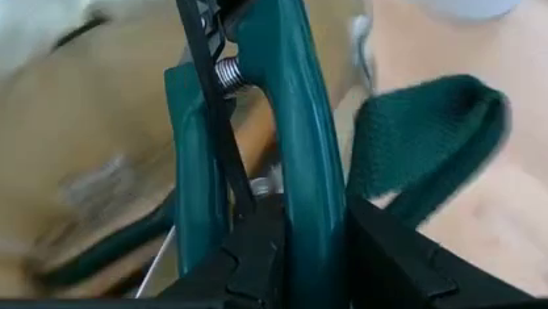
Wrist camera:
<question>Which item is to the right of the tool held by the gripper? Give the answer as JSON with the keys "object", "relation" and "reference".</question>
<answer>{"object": "green woven strap", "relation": "to the right of", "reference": "green-handled tool"}</answer>
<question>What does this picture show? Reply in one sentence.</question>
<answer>A close-up from a gripper shows a green-handled hand tool with a metal spring held in black jaws, with a green woven strap and a blurry tan background behind it.</answer>
<question>Depth estimate for the spot at 547,79, please. Give it in inches.</question>
<answer>11.4 in</answer>
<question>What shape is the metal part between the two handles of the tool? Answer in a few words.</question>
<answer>A coiled spring</answer>
<question>For this image, determine the depth of the pruners at 238,78. Give it in inches.</question>
<answer>4.3 in</answer>
